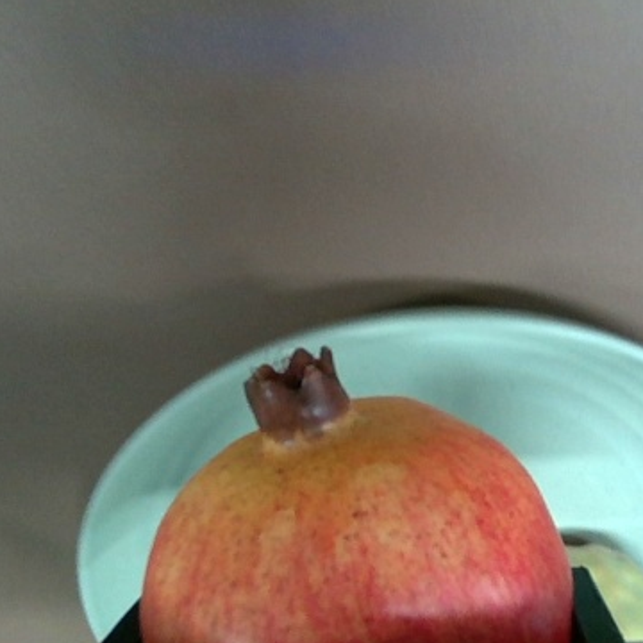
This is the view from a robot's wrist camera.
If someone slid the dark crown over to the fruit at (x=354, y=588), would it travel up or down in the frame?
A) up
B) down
B) down
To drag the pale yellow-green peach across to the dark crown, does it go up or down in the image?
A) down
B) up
B) up
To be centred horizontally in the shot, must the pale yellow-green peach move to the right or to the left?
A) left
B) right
A) left
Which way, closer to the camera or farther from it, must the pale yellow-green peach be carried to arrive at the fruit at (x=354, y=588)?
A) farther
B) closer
B) closer
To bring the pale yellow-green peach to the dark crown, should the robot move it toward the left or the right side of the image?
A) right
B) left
B) left
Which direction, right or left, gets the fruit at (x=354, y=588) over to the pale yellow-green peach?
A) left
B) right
B) right
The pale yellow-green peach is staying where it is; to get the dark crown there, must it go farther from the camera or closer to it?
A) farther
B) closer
A) farther
